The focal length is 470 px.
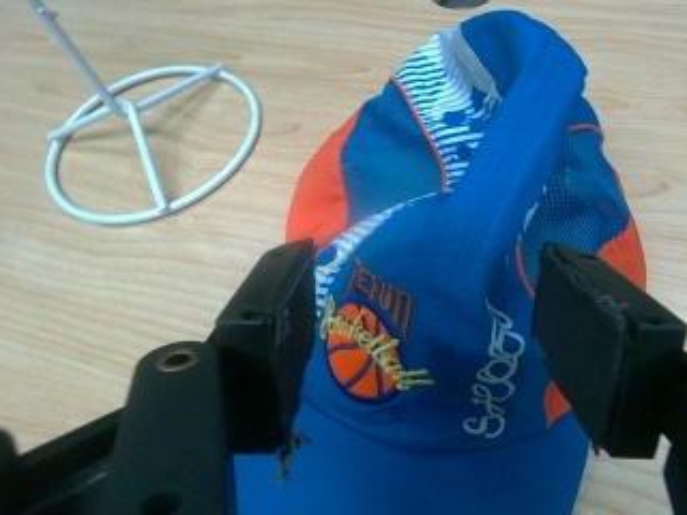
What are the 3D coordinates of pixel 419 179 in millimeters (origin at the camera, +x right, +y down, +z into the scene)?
(35, -35, 209)

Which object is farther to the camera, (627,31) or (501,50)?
(627,31)

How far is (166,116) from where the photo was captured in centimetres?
32.4

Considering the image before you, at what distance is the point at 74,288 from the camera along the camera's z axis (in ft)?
0.85

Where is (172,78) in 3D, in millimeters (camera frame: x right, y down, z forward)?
(-123, -131, 349)

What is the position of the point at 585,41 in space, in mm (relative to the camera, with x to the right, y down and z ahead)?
(162, -144, 298)

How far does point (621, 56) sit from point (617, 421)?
11.75 inches

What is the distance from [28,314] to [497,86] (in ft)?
0.84

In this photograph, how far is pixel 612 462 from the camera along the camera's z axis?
17.1cm

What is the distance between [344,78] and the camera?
317 mm

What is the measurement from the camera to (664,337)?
0.212 feet

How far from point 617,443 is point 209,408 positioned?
0.205ft

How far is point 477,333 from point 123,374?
0.563 feet

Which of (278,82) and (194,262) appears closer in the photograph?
(194,262)

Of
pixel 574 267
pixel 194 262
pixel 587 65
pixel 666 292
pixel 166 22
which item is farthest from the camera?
pixel 166 22

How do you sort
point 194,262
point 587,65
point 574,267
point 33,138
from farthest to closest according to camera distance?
point 33,138, point 587,65, point 194,262, point 574,267

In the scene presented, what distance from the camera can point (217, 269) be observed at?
0.821 feet

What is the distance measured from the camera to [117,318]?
9.61 inches

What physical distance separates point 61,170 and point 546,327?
32.0 cm

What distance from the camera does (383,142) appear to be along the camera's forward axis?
0.727 ft

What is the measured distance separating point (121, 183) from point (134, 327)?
10.4 cm

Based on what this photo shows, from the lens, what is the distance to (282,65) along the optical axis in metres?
0.34
